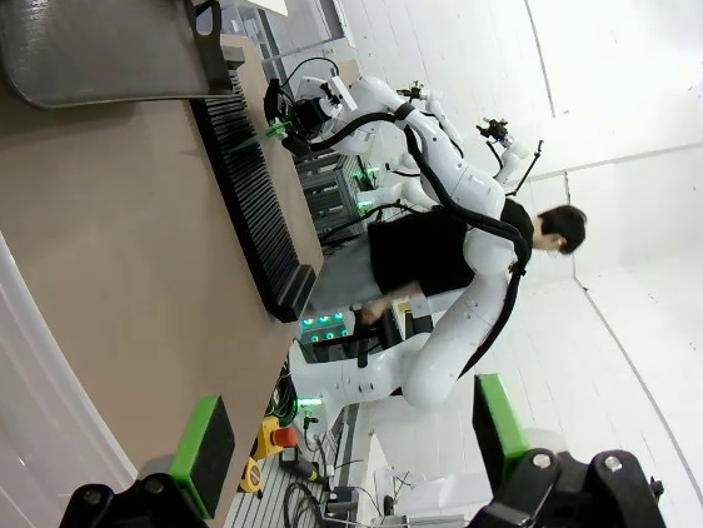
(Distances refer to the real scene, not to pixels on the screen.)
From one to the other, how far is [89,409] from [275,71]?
4.040 meters

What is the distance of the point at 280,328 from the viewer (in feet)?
2.621

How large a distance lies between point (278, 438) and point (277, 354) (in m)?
0.195

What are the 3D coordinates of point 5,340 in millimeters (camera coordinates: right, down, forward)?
(-201, 45, 207)

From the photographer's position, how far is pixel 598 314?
13.548ft

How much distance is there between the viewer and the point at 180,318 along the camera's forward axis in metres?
0.511

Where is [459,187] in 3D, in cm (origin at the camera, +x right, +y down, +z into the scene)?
(22.3, -15.8, 90.7)

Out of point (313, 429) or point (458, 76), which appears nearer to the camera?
point (313, 429)

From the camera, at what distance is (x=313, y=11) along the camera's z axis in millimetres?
3572

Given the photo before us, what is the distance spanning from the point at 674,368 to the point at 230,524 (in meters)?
3.852

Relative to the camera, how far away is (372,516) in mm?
1221

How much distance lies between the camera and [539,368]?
3800 millimetres

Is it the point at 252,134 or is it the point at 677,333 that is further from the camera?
the point at 677,333

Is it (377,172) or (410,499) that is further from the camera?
(377,172)

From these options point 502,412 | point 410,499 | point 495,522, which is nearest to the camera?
point 495,522

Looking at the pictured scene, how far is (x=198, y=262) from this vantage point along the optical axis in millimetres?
577

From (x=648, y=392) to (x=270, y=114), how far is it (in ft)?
11.835

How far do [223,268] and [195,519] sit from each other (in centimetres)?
58.2

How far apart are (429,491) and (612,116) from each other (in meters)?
4.230

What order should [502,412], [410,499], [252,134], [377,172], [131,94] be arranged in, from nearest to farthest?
[502,412] < [131,94] < [252,134] < [410,499] < [377,172]

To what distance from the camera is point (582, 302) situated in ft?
14.536

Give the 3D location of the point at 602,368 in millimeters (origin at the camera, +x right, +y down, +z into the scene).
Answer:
(2205, 908, 3493)

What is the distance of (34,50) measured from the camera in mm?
281
